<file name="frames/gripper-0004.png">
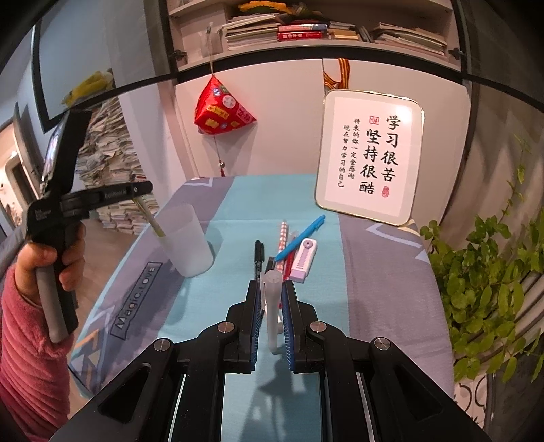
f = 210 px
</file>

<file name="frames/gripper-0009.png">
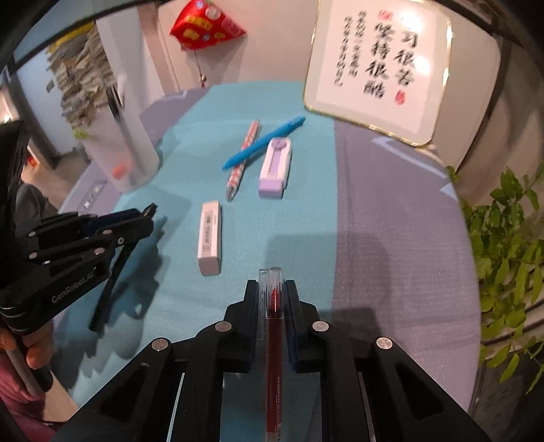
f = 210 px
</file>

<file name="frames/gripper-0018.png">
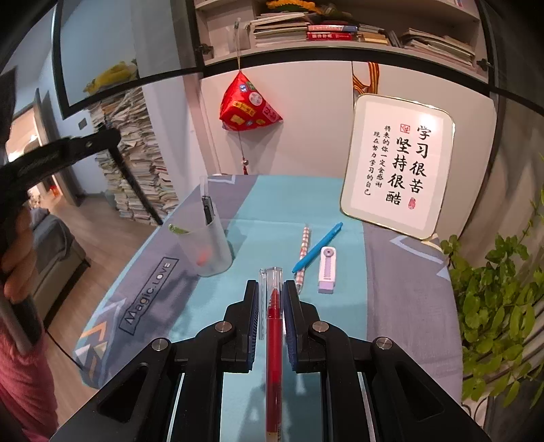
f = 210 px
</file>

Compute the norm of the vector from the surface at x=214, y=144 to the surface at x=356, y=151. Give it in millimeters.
roughly 592 mm
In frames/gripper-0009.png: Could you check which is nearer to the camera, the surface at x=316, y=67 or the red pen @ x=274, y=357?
Looks like the red pen @ x=274, y=357.
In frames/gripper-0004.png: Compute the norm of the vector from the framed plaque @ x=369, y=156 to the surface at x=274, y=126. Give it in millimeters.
Looks like 401 mm.
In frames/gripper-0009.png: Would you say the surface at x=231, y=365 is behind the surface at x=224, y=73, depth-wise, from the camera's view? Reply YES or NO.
NO
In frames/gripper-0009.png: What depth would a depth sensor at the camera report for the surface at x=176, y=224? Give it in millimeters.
Estimated at 180 mm.
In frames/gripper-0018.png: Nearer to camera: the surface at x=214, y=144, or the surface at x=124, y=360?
The surface at x=124, y=360 is closer.
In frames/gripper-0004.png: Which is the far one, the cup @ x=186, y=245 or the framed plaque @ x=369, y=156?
The framed plaque, I'd say.
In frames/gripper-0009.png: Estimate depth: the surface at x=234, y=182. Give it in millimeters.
The depth is 190 mm.
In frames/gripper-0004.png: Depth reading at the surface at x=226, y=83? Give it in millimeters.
Approximately 541 mm.
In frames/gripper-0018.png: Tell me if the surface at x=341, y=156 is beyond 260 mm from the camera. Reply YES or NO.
YES
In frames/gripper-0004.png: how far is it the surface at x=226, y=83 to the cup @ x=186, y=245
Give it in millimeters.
Roughly 565 mm in a straight line.
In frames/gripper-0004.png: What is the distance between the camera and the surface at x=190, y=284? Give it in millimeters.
About 307 mm from the camera.
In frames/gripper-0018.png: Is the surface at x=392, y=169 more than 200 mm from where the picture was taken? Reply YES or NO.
YES
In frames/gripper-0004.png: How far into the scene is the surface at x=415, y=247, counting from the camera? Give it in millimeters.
Its depth is about 297 mm.
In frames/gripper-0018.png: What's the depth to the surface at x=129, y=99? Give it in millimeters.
The surface at x=129, y=99 sits about 723 mm away.
